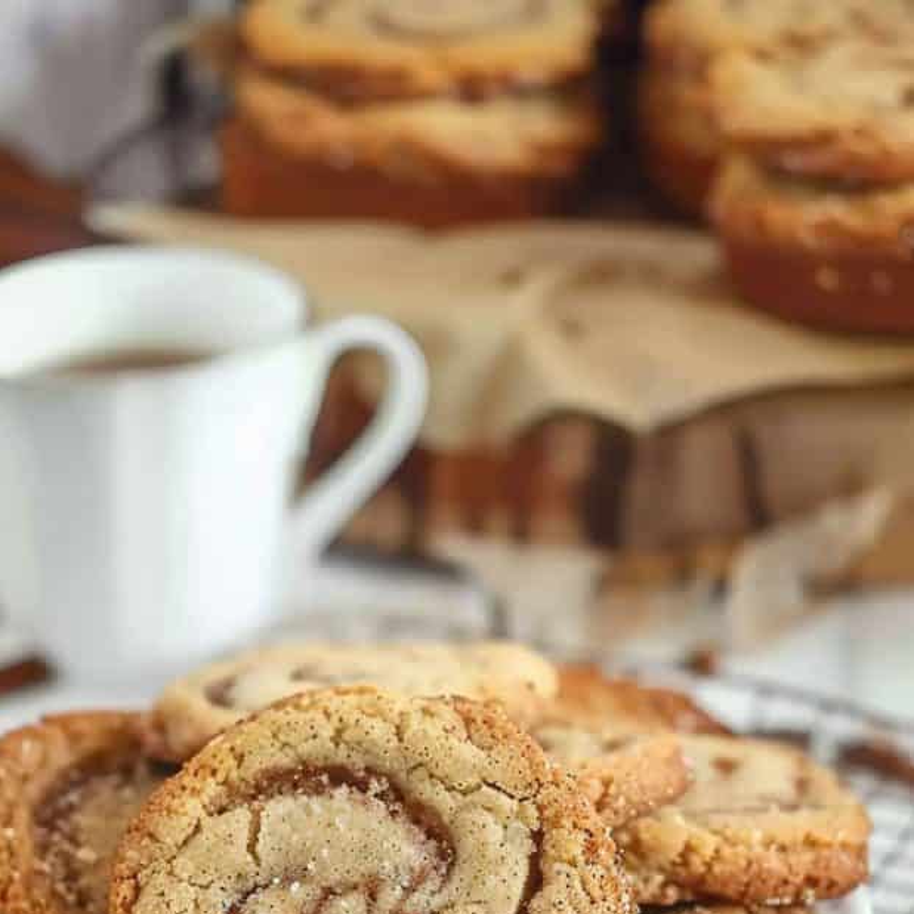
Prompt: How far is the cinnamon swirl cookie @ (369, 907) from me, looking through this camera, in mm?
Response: 505mm, roughly.

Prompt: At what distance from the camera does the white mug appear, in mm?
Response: Somewhere near 685mm.

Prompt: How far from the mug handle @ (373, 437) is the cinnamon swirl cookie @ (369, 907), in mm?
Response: I get 262mm.

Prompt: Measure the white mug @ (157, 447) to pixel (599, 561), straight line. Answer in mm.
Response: About 143mm.

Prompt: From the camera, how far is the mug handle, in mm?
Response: 745mm, roughly.

